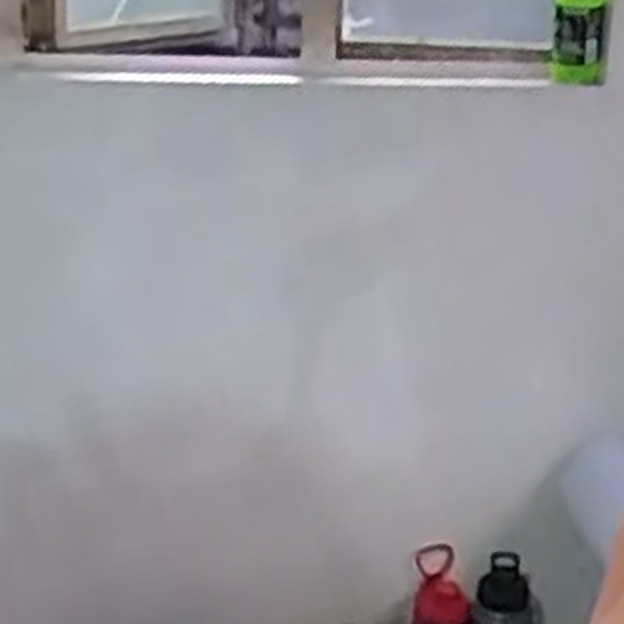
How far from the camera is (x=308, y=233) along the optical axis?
1505 millimetres

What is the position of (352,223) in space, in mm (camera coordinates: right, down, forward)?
(49, -107, 1513)

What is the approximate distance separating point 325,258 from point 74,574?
1.673 ft

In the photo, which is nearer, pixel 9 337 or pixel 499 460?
pixel 9 337

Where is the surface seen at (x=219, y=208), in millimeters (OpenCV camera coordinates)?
(-106, -122, 1476)

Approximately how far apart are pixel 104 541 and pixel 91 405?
0.621 ft

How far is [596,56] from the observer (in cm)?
147.6

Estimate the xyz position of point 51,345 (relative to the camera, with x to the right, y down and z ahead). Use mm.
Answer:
(-304, 37, 1529)

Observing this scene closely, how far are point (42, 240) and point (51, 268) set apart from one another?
0.035 meters

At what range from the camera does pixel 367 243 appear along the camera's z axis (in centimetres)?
153.9

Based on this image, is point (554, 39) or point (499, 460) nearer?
point (554, 39)

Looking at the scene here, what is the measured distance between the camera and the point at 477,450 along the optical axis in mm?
1693

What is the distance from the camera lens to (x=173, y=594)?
1.693m

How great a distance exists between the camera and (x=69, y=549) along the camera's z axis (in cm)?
162.9

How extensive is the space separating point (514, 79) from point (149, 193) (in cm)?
45.4

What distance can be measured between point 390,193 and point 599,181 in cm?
29.7

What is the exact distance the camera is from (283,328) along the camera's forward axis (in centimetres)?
156.9

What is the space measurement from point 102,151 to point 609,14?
621 mm

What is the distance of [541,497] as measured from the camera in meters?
1.722

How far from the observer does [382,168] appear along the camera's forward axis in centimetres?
148.5
